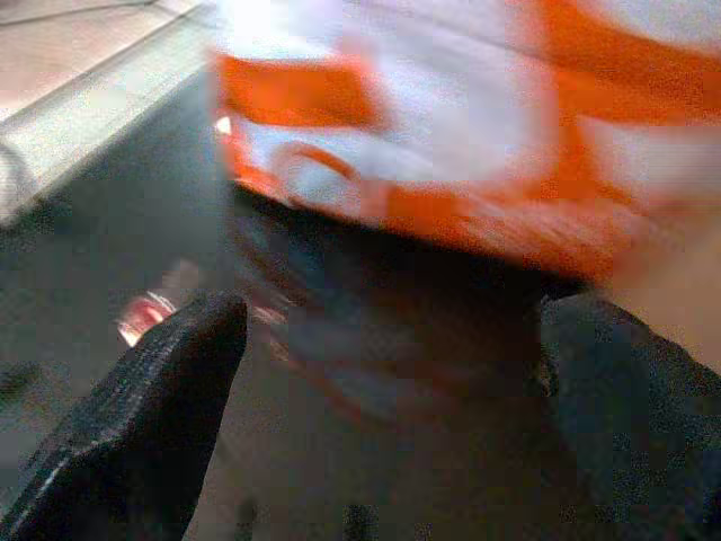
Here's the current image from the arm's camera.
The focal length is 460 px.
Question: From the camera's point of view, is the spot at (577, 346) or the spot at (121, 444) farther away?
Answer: The spot at (577, 346).

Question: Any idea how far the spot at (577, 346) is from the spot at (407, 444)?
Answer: 13.8 cm.

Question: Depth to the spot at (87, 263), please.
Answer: 25.3 cm.

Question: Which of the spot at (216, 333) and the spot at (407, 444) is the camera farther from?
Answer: The spot at (407, 444).

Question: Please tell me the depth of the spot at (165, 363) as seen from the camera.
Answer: 6.8 cm.

